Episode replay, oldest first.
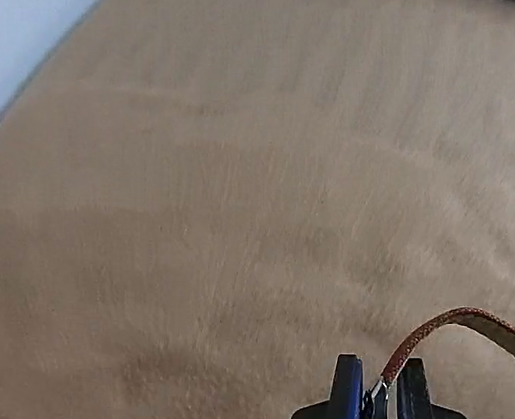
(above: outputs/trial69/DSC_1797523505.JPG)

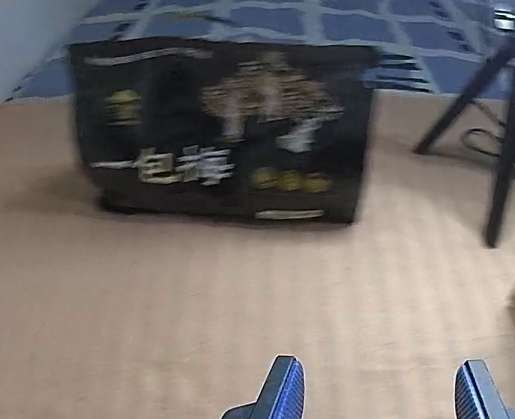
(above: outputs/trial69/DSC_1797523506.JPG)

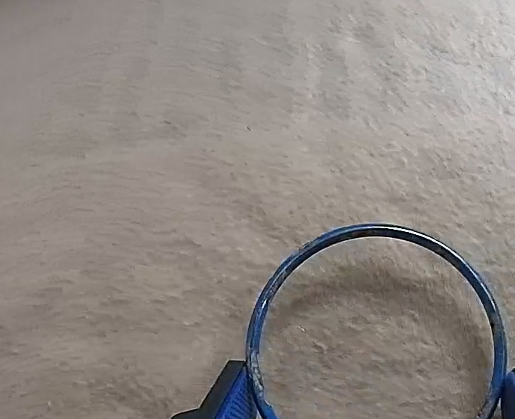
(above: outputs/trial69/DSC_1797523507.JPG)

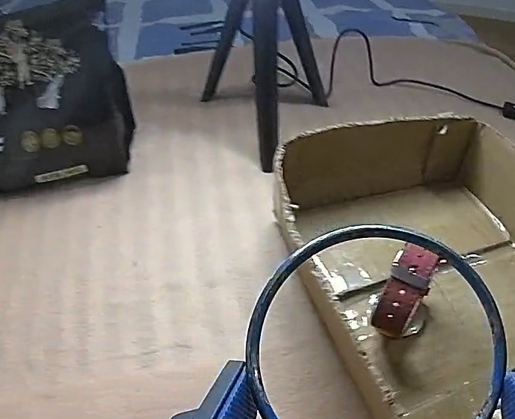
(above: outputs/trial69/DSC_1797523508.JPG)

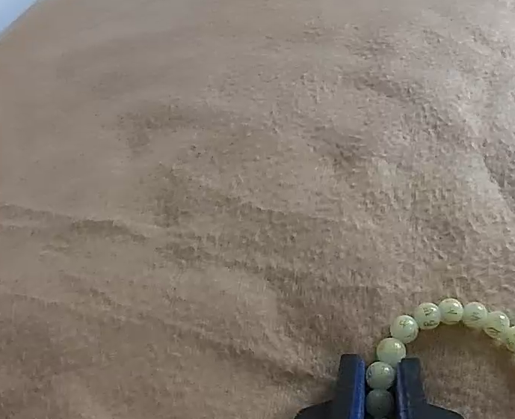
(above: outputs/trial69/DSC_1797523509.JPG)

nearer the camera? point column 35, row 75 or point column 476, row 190 point column 476, row 190
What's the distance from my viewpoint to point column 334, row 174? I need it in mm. 152
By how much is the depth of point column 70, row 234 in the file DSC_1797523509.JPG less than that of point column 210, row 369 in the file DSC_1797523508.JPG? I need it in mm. 94
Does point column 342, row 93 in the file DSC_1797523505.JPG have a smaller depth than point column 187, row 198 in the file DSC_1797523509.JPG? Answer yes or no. No.
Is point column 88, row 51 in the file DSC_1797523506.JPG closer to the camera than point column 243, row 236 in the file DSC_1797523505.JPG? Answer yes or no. No.
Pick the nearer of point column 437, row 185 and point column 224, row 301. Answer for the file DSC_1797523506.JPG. point column 224, row 301
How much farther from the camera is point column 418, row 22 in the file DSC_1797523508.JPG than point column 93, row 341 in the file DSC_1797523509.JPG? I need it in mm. 549
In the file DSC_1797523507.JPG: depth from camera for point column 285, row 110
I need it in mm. 169
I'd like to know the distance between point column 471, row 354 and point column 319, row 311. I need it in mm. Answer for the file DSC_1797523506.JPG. 111
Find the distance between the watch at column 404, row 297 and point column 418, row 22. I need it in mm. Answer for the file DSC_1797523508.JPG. 607
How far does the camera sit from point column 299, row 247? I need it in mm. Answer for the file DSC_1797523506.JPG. 353
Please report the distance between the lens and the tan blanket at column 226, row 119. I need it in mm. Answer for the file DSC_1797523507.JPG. 172
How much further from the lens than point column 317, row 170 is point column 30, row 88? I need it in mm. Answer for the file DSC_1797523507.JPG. 58
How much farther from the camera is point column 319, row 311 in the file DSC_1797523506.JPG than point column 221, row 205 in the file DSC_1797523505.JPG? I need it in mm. 110
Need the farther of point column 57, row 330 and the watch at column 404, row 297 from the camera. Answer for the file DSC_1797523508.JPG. point column 57, row 330
